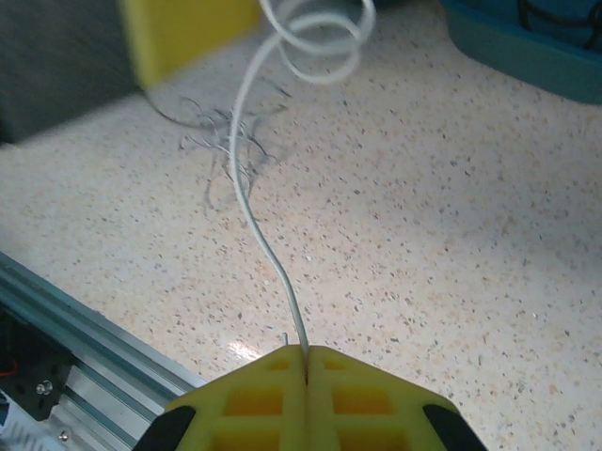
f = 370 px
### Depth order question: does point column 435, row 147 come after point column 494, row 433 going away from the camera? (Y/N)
Y.

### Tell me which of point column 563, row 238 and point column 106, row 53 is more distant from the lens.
Point column 563, row 238.

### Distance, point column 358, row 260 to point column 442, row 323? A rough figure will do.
7 cm.

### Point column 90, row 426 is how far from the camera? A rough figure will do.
34 cm.

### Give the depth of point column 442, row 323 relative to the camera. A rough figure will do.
25 cm.

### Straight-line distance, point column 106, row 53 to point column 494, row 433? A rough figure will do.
27 cm.

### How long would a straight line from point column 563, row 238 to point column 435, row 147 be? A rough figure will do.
10 cm.

